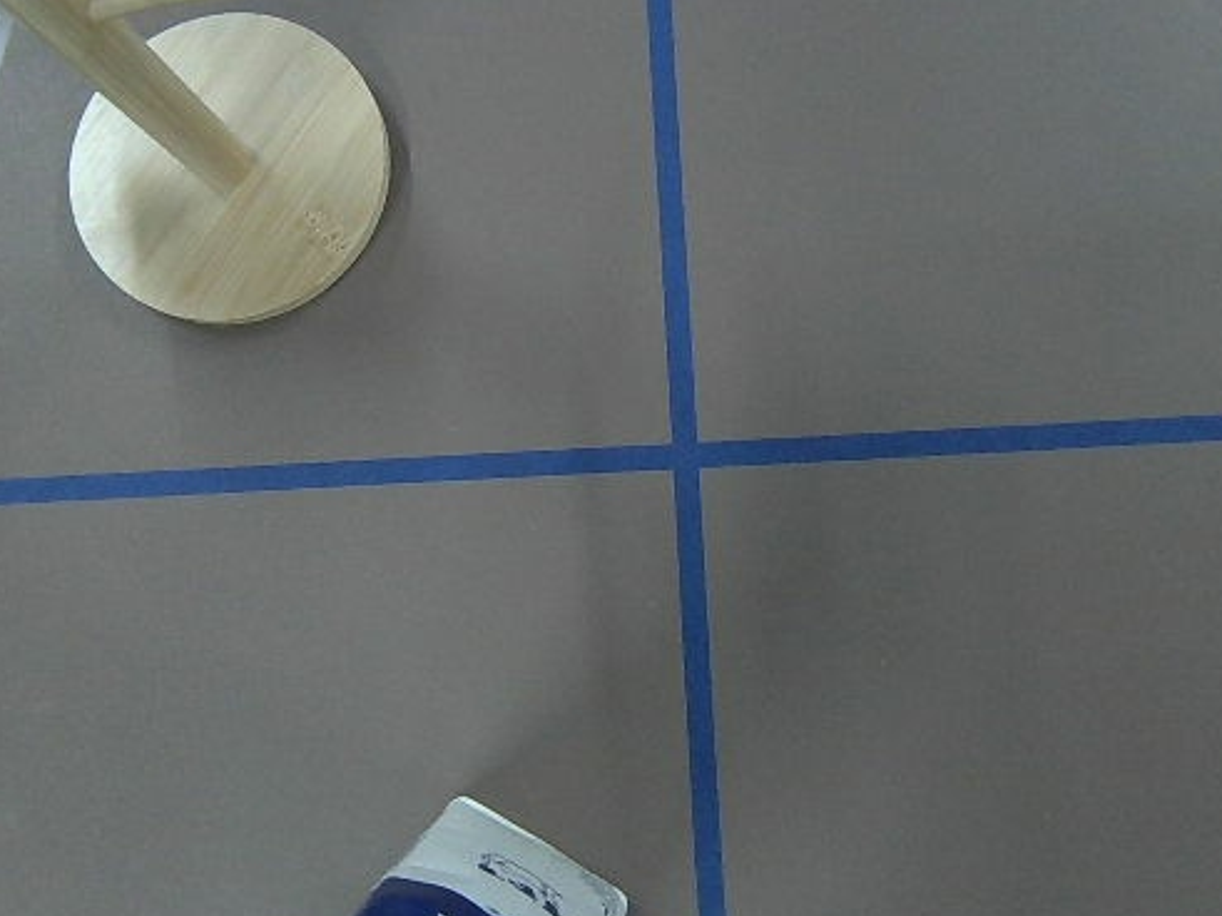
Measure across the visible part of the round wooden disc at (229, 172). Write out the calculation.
Real span ≈ 12.6 cm
Edge pixels: (118, 285), (345, 57)
Span in pixels = √((345 − 118)² + (285 − 57)²) = 322 px
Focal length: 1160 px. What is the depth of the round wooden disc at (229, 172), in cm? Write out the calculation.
Distance = focal length × real span / span in pixels = 1160 × 12.6 / 322 = 45.4 cm
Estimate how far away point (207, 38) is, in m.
0.463
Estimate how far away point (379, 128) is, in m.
0.457
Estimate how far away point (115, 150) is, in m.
0.458
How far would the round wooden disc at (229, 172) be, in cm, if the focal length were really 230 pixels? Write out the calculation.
Distance = focal length × real span / span in pixels = 230 × 12.6 / 322 = 9.0 cm
